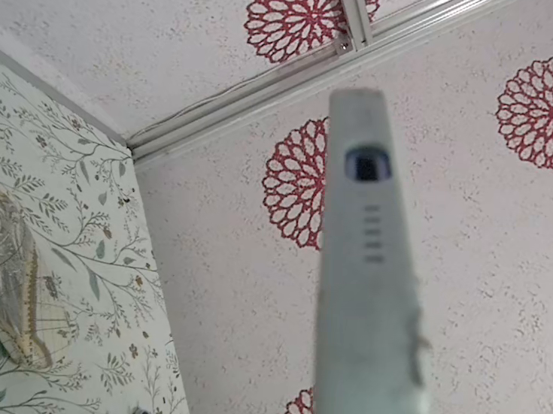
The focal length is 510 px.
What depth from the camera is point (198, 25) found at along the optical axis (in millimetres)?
726

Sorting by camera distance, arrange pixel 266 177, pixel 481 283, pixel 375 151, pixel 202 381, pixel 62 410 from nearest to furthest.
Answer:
pixel 375 151 < pixel 62 410 < pixel 481 283 < pixel 202 381 < pixel 266 177

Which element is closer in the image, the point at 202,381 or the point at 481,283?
the point at 481,283

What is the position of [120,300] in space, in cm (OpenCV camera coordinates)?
(-18.4, 11.0, 65.1)

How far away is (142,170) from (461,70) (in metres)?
0.544

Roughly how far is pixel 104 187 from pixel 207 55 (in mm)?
228

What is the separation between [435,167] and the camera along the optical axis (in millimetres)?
741

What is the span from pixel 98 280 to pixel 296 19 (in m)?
0.428

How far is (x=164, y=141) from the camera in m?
0.883

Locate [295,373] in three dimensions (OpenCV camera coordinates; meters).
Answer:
(0.030, 0.232, 0.736)

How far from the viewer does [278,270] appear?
31.00 inches

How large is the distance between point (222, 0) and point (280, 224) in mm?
304

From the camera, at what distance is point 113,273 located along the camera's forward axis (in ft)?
2.159

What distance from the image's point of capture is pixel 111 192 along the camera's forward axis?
0.731 m

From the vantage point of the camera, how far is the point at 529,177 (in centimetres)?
68.8

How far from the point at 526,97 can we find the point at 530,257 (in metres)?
0.227

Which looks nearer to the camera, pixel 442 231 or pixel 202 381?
pixel 442 231

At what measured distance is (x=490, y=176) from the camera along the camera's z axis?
70.8 centimetres

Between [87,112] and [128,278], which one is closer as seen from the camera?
[128,278]

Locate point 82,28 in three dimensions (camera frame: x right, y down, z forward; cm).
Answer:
(-23.0, -20.2, 69.1)

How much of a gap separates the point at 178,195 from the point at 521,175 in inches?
21.36

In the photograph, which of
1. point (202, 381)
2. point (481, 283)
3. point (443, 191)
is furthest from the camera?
point (202, 381)

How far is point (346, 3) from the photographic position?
0.714m
